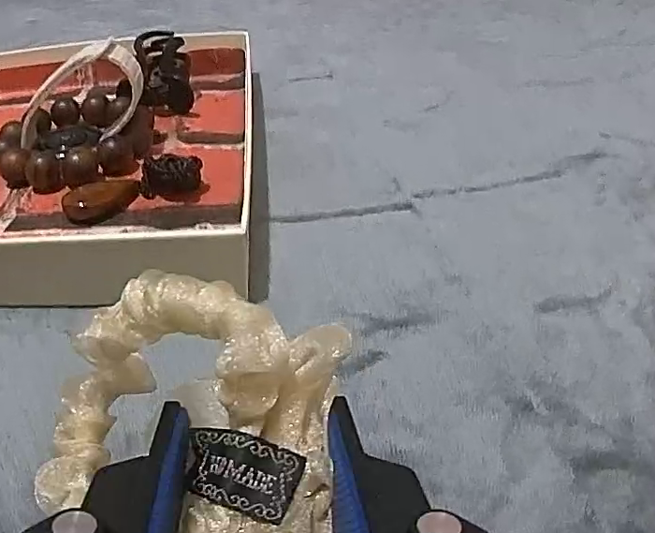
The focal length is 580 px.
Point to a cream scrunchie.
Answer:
[211,355]

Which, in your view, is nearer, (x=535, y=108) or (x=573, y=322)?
(x=573, y=322)

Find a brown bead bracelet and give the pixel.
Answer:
(62, 149)

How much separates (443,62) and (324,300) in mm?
296

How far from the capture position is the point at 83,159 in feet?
0.875

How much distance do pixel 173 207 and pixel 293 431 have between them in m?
0.173

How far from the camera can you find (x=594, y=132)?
13.39 inches

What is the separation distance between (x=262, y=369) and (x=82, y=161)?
0.205 meters

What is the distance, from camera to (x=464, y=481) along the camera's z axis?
0.161 metres

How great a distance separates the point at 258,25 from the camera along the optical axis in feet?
1.642

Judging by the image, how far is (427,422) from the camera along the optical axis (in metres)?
0.177

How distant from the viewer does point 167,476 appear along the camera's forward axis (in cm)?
8.6

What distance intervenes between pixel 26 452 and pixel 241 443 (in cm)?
9.3

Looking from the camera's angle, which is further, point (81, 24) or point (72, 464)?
point (81, 24)

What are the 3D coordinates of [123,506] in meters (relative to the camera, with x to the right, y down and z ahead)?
(-0.030, 0.037, 0.078)

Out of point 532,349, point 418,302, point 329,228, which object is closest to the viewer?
point 532,349

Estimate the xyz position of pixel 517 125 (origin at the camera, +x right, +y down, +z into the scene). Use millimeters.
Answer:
(123, -89, 349)

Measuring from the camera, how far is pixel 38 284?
196 millimetres

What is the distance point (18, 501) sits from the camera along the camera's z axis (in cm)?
14.1
